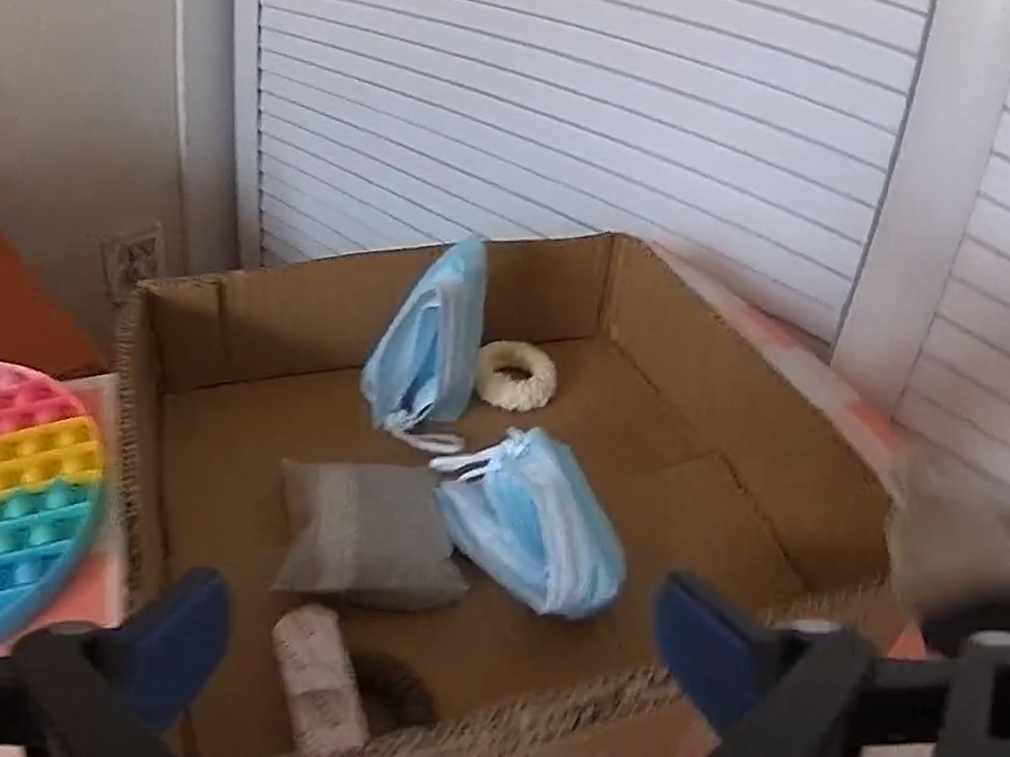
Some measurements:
1. Counting items across the picture from one side, which side, left or right, should you count from for the cream scrunchie to be counted after the grey pouch?
left
2. To avoid crossing, the arm entering from the image's right edge should take which object, the cream scrunchie or the grey pouch?
the cream scrunchie
3. If your eyes travel down the frame, which of the pink roll or the cream scrunchie is the final one they meet?
the pink roll
4. Which vertical edge of the frame is not the closest one to the pink roll, left or right?
right
5. To tow the open cardboard box @ (x=772, y=417) further from the centre of the photo, which side of it should the rope be tied to, right or left?
right
